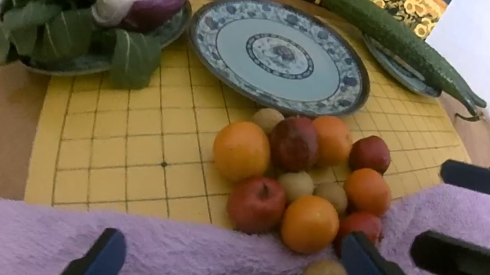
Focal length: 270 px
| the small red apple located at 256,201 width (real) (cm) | 3.0 |
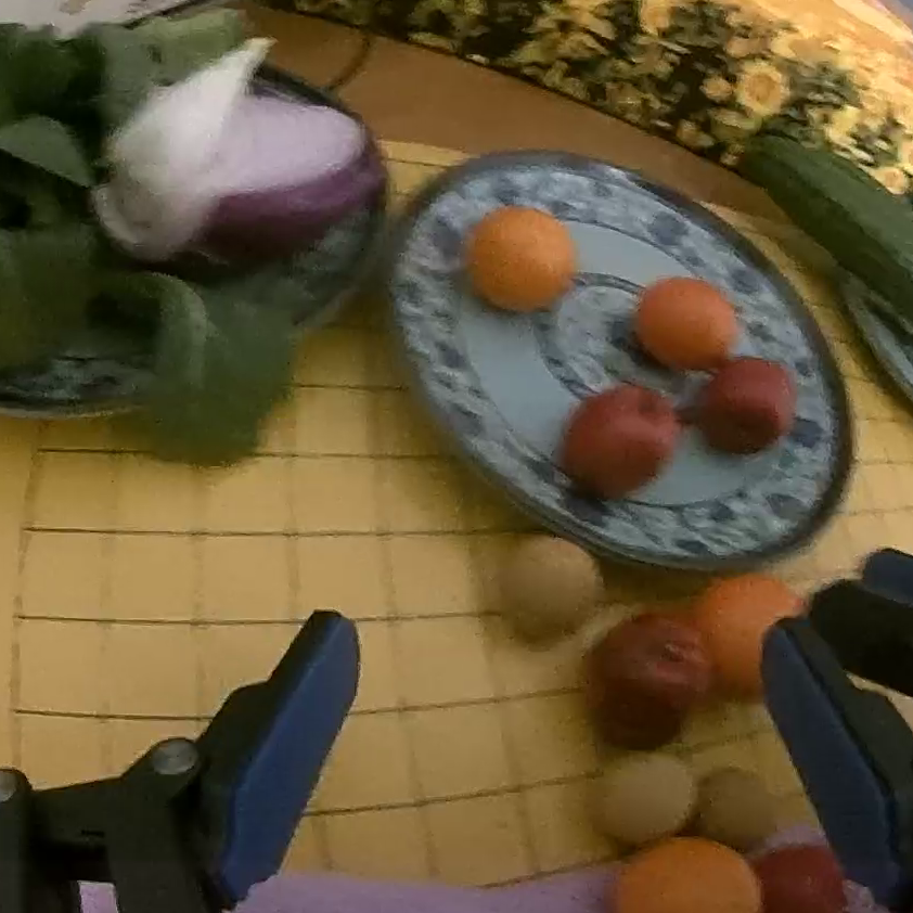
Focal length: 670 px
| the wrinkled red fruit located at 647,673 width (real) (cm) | 2.8 |
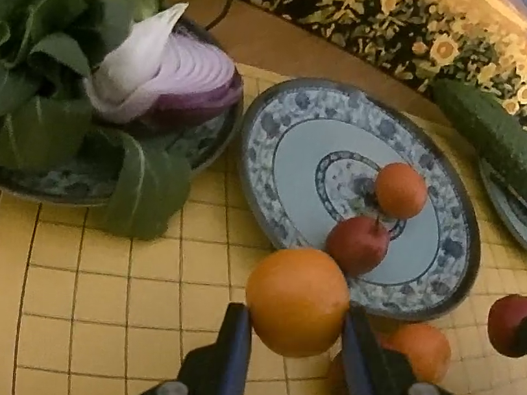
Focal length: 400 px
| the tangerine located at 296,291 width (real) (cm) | 3.2 |
